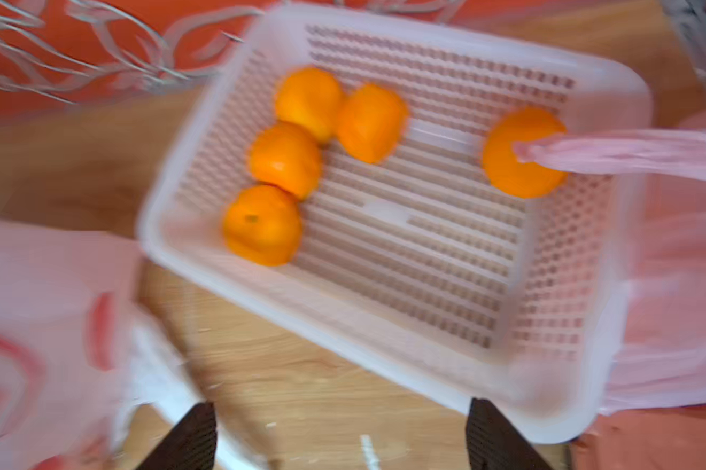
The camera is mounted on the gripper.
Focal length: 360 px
The estimated width of the basket at (459, 285) is 0.357 m.
